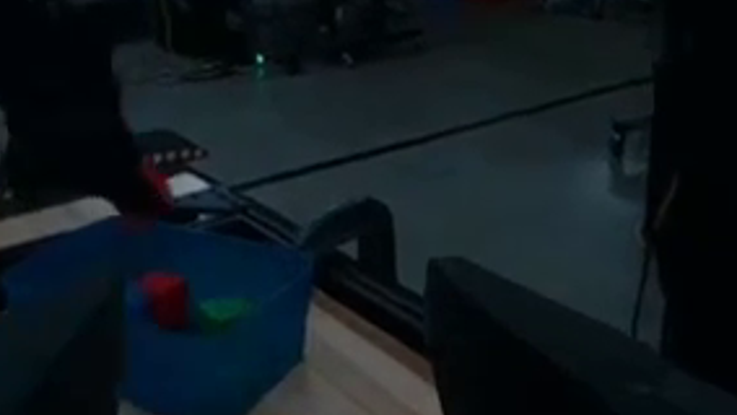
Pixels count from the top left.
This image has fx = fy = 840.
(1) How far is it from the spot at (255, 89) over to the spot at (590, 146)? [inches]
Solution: 68.8 inches
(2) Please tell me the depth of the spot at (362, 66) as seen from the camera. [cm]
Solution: 479.3 centimetres
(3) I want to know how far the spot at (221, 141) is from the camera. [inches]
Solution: 142.9 inches
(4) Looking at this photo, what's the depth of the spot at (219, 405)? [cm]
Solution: 49.1 centimetres
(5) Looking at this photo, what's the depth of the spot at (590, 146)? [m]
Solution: 3.476 metres
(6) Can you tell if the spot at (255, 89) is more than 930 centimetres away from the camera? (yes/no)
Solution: No
